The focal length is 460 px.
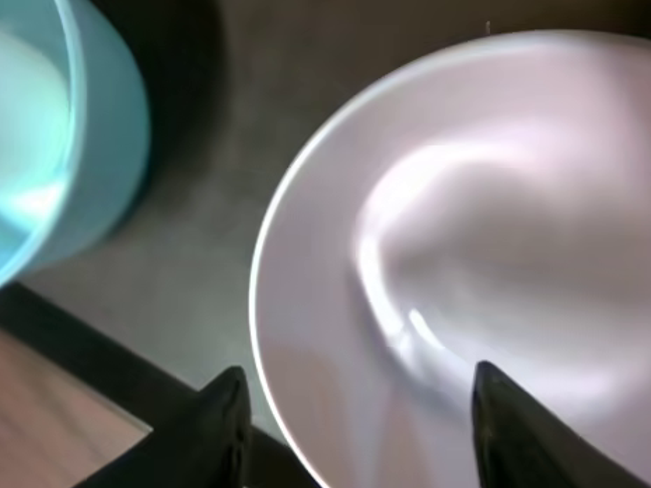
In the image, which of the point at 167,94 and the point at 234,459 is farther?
the point at 167,94

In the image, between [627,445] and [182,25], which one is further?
[182,25]

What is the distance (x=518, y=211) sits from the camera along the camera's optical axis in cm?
12.9

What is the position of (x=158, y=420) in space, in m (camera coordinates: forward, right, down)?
(0.174, -0.062, 0.066)

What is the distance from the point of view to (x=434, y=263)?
5.36 inches

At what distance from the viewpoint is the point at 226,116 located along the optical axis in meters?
0.160

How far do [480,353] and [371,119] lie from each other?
0.256 ft

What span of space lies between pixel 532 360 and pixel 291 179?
8.9 centimetres

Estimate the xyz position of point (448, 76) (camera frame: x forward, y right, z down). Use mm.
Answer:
(95, 26, -36)

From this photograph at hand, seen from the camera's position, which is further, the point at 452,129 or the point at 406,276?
the point at 406,276

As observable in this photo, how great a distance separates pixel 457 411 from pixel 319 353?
47 mm

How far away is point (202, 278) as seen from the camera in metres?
0.166

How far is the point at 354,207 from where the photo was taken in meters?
0.128

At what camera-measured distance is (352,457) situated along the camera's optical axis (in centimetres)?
11.6

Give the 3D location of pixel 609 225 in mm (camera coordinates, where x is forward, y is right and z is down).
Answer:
(121, 79, -5)

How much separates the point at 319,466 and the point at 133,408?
0.098m

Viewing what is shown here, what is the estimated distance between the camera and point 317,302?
125mm

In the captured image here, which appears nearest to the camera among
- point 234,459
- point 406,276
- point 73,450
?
point 234,459

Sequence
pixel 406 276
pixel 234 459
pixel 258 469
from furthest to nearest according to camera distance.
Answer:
1. pixel 258 469
2. pixel 406 276
3. pixel 234 459

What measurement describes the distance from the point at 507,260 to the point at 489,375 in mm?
57

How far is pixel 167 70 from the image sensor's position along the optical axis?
0.543ft

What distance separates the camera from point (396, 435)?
0.417 ft

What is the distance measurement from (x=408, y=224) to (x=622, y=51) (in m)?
0.068
